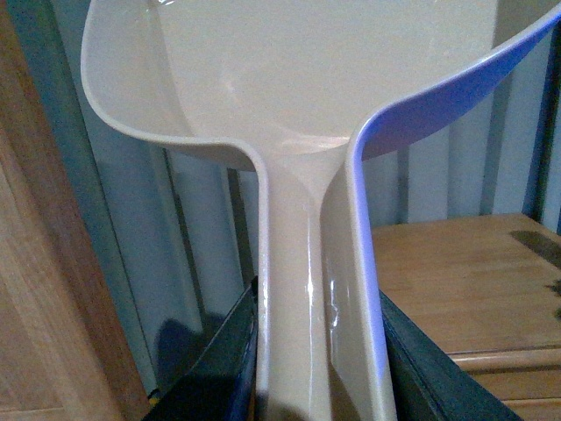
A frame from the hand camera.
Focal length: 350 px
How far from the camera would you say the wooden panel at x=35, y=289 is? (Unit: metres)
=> about 0.296 metres
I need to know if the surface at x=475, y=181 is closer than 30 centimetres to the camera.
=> no
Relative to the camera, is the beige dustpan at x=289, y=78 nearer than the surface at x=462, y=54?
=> no
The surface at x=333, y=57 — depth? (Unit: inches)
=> about 7.0 inches
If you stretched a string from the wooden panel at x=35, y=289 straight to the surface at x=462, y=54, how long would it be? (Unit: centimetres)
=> about 35.0 centimetres
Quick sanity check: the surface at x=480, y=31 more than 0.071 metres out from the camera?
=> yes
